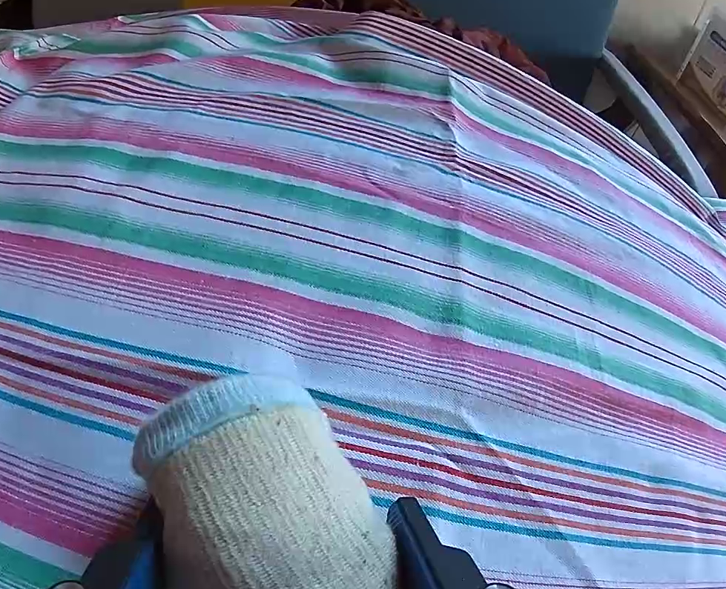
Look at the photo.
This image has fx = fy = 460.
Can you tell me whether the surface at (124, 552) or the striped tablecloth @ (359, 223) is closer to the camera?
surface at (124, 552)
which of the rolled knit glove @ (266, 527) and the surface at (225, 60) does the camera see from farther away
surface at (225, 60)
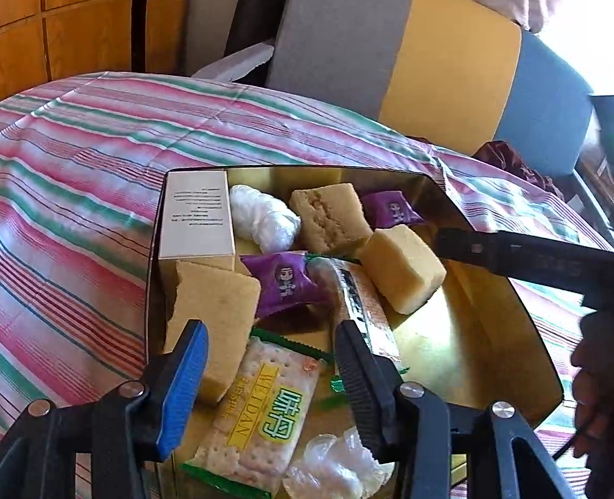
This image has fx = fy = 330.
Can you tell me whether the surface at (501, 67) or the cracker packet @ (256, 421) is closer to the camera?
cracker packet @ (256, 421)
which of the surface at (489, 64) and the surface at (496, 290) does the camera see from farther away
surface at (489, 64)
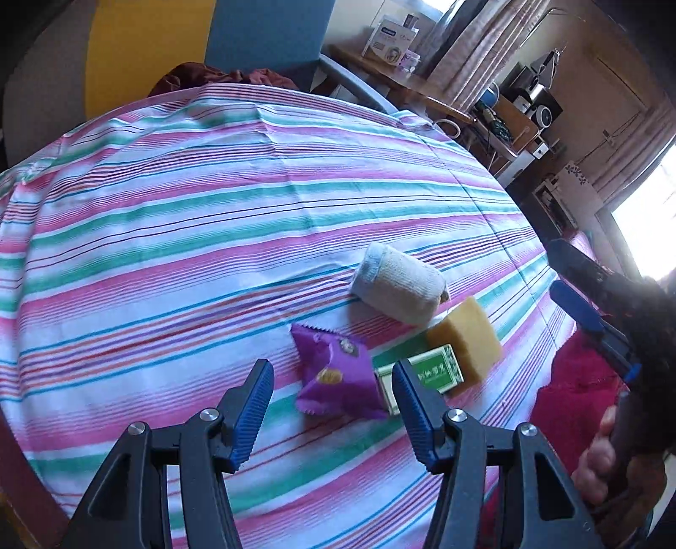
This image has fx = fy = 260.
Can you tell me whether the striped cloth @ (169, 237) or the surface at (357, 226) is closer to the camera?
striped cloth @ (169, 237)
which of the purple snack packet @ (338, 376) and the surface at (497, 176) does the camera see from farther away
surface at (497, 176)
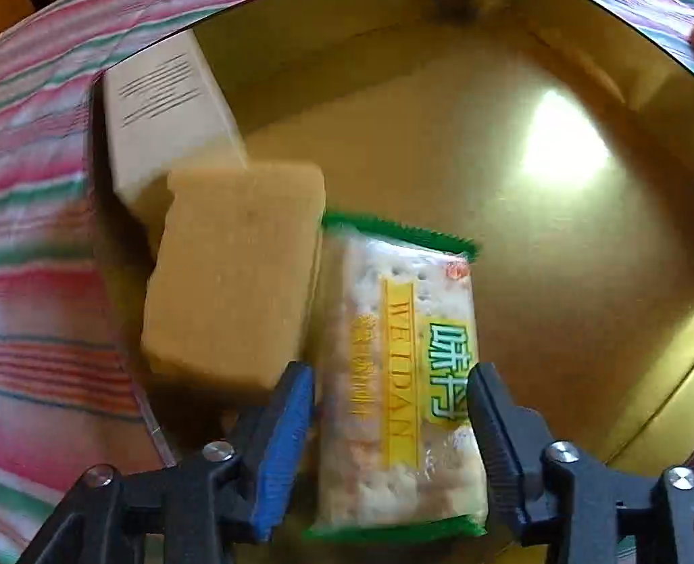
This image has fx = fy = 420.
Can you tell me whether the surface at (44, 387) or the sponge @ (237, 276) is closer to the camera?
sponge @ (237, 276)
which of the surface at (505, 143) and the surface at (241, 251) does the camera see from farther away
surface at (505, 143)
